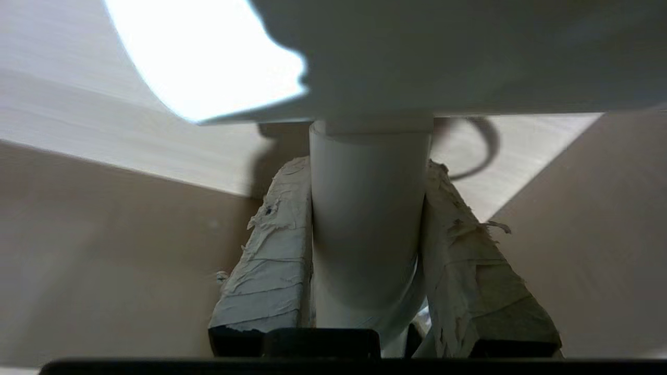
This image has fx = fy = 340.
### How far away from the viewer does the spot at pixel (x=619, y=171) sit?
6.9 inches.

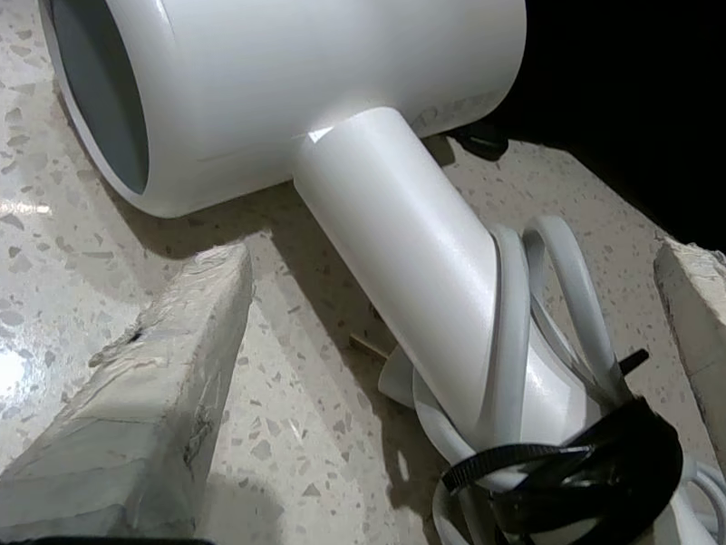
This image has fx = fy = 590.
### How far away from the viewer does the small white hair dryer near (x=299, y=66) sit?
10.0 inches.

